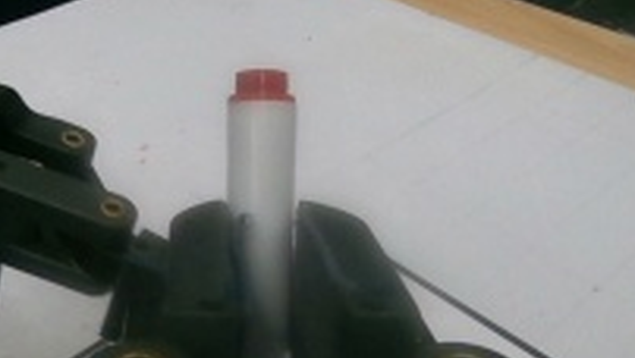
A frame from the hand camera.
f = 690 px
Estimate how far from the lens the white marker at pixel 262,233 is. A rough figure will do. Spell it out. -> Ninety millimetres.
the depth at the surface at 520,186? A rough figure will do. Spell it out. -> Three hundred thirty-four millimetres.
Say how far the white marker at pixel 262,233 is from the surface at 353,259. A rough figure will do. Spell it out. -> Thirteen millimetres.
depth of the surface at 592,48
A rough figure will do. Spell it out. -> Four hundred seventy-eight millimetres.
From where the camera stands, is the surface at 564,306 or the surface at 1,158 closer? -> The surface at 1,158.
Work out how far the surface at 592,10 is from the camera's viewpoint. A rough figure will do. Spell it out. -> One thousand eight hundred eight millimetres.
